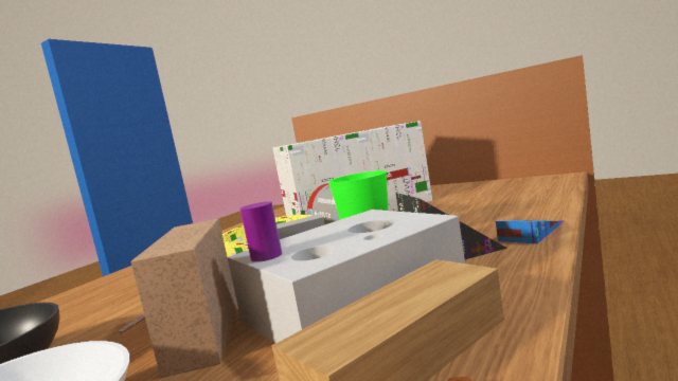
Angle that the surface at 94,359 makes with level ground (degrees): 61
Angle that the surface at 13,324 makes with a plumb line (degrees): 25
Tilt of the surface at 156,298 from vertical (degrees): 0
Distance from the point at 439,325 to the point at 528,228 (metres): 0.23
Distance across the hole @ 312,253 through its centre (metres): 0.03
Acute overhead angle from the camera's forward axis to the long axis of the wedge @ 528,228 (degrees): 46
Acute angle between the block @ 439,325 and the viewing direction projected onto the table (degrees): 52
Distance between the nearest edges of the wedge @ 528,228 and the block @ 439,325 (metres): 0.16
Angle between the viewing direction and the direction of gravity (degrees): 82
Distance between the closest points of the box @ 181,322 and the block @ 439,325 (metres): 0.08
